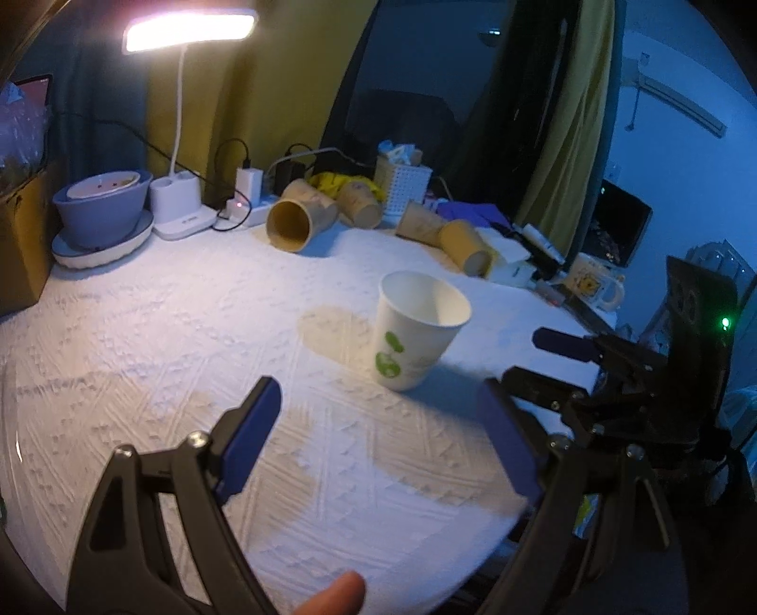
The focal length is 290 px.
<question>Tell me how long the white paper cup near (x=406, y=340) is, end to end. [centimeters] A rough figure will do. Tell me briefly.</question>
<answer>9 cm or so.</answer>
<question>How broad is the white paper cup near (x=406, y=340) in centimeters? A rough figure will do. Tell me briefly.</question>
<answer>The white paper cup near (x=406, y=340): about 6 cm.</answer>
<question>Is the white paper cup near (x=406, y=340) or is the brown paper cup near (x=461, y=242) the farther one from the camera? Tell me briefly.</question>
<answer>The brown paper cup, it's more distant.</answer>
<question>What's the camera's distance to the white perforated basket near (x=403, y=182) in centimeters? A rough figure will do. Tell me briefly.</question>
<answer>It's about 56 cm away.</answer>
